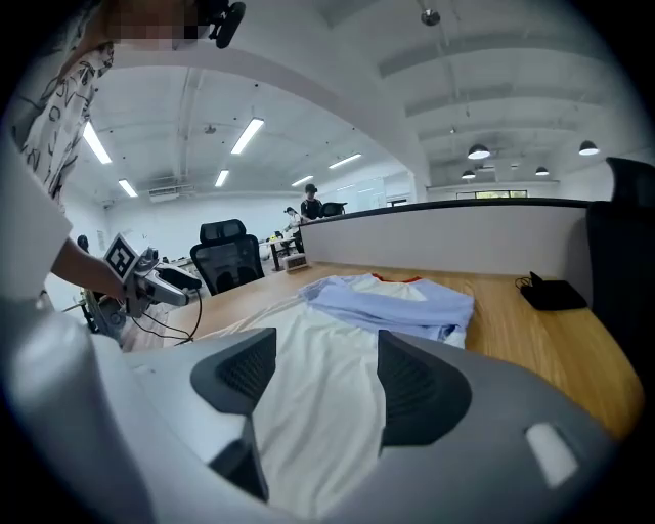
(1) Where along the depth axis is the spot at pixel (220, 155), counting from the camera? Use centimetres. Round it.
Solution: About 359 centimetres
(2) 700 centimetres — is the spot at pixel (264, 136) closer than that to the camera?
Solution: Yes
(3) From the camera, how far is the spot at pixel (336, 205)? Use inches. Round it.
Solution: About 58 inches
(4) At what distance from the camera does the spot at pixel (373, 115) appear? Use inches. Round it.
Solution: About 64 inches
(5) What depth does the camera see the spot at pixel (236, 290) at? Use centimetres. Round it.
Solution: About 64 centimetres
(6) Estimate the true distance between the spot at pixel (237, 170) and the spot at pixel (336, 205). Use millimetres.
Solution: About 5545 millimetres
